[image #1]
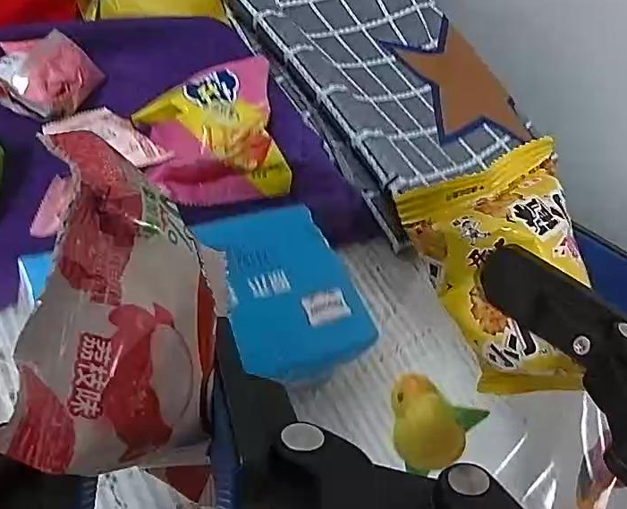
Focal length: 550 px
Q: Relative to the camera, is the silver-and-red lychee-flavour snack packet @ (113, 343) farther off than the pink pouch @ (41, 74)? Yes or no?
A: no
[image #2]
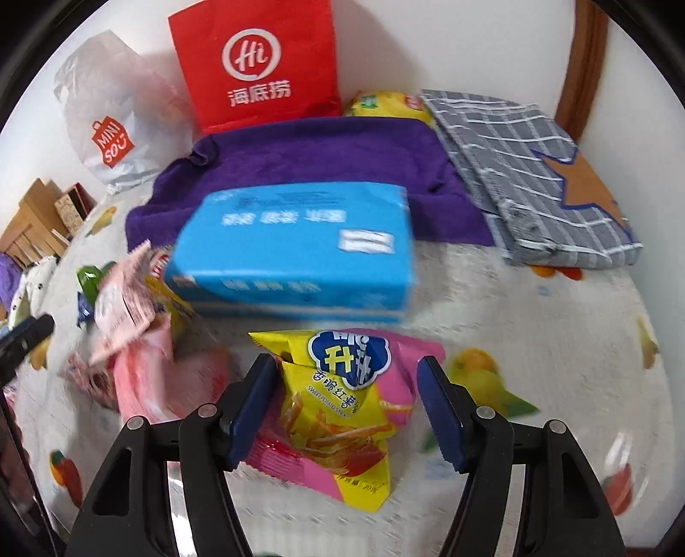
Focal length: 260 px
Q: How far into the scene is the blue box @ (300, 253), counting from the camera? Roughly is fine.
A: 14 cm
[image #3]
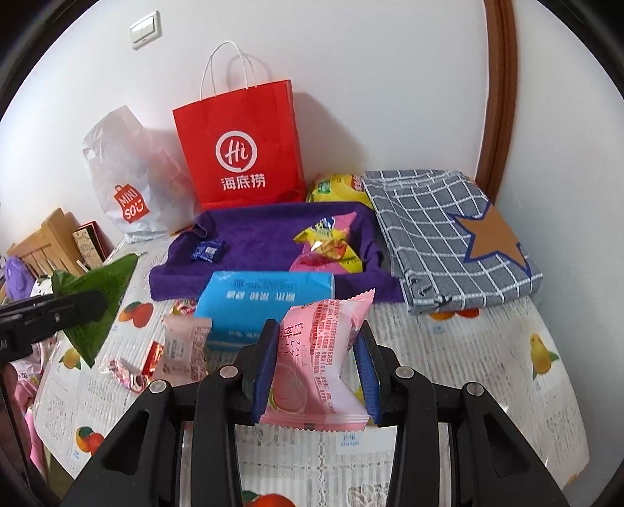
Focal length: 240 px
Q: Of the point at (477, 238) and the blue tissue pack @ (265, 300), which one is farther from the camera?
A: the point at (477, 238)
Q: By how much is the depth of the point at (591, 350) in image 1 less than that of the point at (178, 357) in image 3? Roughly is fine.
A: 6 cm
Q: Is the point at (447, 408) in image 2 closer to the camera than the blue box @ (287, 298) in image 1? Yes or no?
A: yes
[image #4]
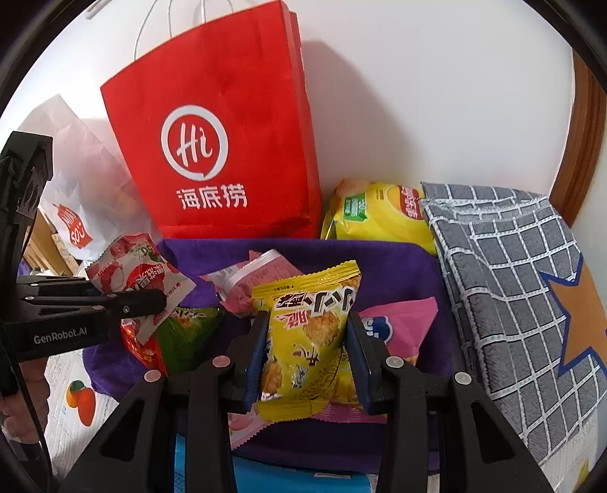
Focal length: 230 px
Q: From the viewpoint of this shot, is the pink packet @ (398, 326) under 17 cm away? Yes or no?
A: yes
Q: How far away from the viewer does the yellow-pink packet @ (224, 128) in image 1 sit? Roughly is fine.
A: 32 cm
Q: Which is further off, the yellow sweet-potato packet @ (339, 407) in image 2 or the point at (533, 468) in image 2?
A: the yellow sweet-potato packet @ (339, 407) in image 2
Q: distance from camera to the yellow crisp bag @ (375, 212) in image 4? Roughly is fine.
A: 26 cm
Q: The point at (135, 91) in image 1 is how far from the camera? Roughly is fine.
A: 37 cm
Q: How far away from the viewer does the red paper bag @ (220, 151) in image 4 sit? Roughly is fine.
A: 19 cm
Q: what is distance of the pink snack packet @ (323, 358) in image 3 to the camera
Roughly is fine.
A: 9 cm
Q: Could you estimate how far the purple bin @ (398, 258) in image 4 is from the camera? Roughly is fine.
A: 22 cm
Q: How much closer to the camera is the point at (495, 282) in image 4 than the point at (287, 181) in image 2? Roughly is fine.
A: 9 cm
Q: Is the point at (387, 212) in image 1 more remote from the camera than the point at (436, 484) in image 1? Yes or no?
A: yes
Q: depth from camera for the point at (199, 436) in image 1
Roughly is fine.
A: 9 cm
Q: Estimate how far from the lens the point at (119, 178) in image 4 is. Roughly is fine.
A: 24 cm
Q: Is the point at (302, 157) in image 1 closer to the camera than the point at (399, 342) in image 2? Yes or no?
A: no
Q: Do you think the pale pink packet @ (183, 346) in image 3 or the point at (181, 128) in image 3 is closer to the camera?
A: the pale pink packet @ (183, 346) in image 3
